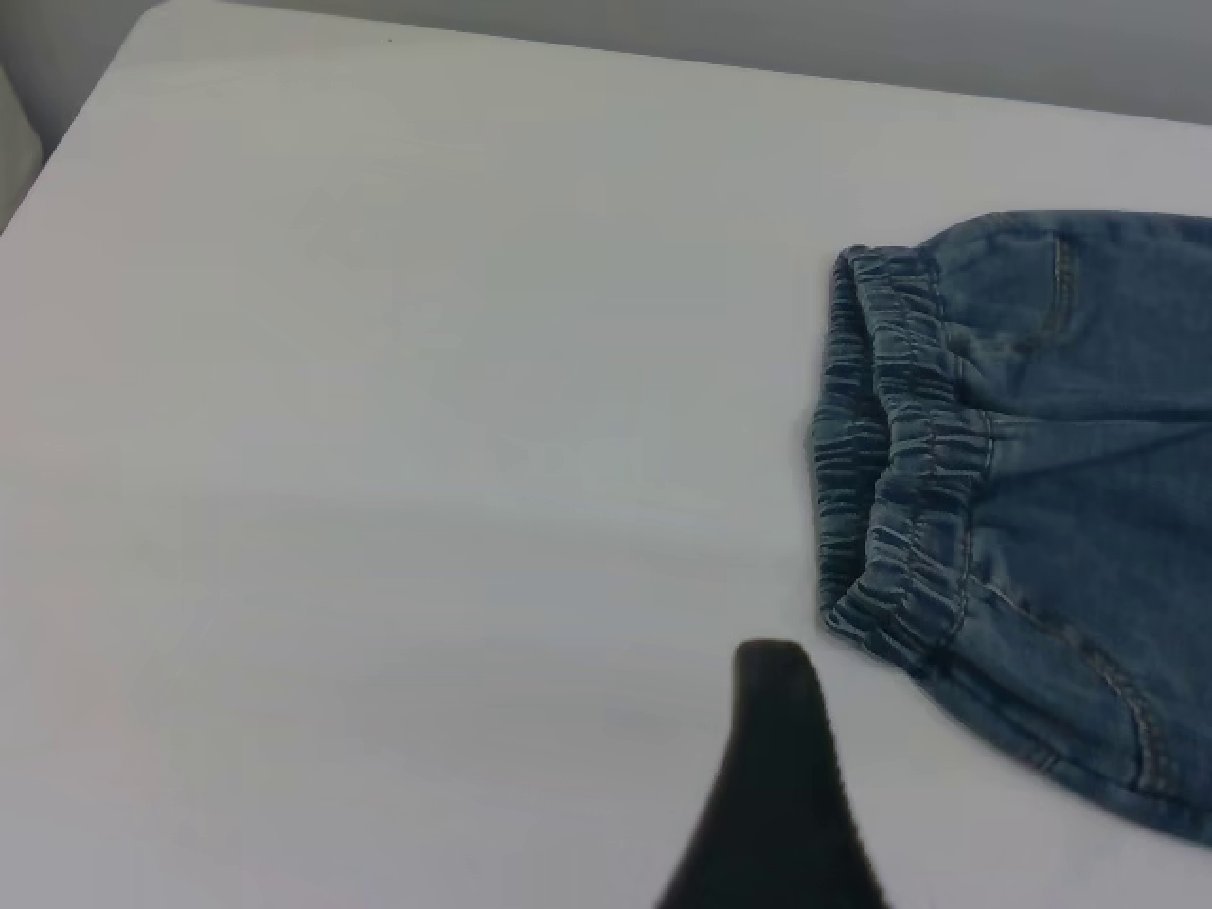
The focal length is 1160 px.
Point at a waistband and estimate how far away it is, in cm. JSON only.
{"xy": [891, 476], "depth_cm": 53.8}
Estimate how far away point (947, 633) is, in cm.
48.9
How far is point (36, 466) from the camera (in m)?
0.523
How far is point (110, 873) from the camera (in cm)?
41.9
